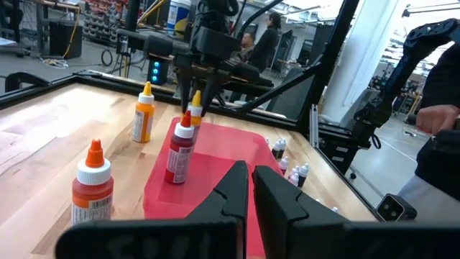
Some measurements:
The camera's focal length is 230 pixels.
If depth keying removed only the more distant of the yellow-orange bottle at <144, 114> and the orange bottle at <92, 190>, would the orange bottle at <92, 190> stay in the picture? Yes
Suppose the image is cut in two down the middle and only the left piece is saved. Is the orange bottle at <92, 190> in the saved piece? Yes
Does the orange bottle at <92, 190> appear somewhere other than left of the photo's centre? No
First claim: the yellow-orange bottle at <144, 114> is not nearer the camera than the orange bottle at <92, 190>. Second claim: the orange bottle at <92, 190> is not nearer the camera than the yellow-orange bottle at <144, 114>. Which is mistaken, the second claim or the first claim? The second claim
